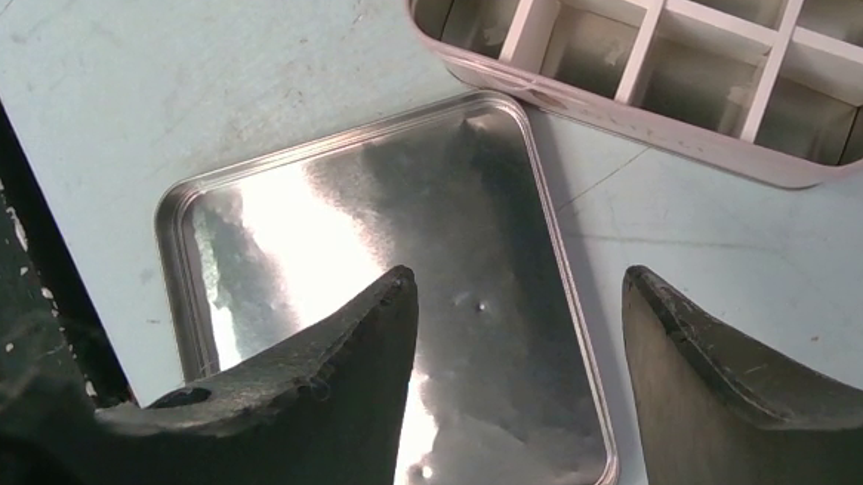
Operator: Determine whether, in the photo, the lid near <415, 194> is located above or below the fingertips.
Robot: Above
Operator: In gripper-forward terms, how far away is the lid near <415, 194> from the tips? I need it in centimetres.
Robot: Around 11.0 cm
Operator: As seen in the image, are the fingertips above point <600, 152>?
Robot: No
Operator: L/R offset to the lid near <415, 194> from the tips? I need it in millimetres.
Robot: Left: 47 mm
